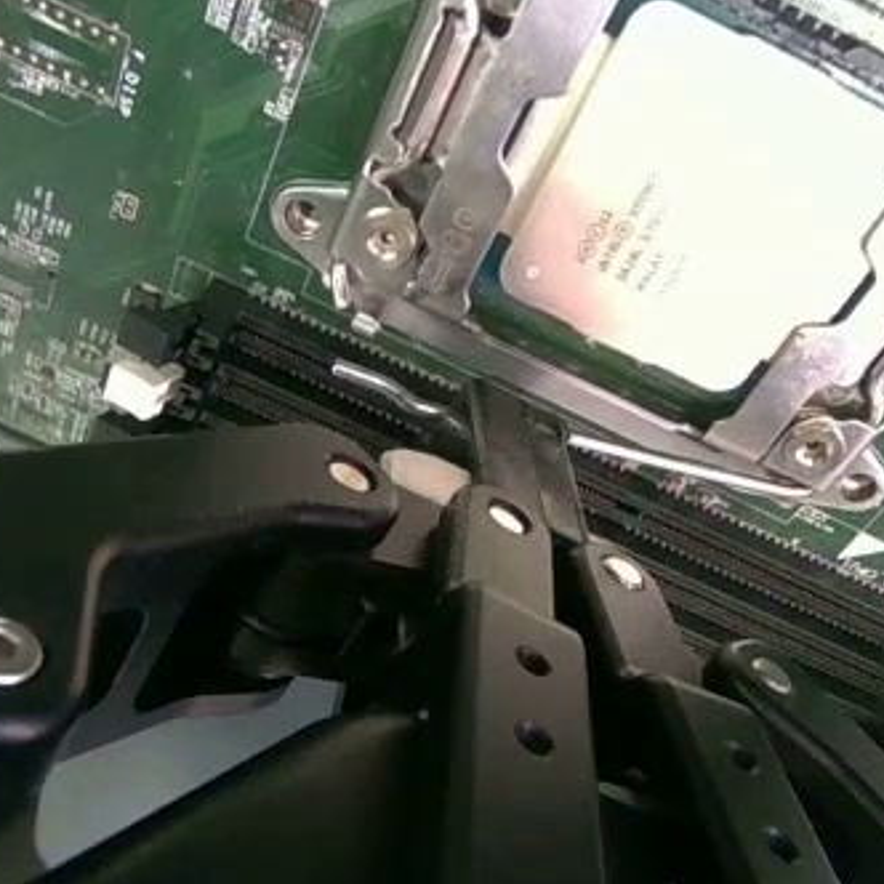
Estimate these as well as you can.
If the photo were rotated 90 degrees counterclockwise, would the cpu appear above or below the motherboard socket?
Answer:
Above
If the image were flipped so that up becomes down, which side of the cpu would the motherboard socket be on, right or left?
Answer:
Left
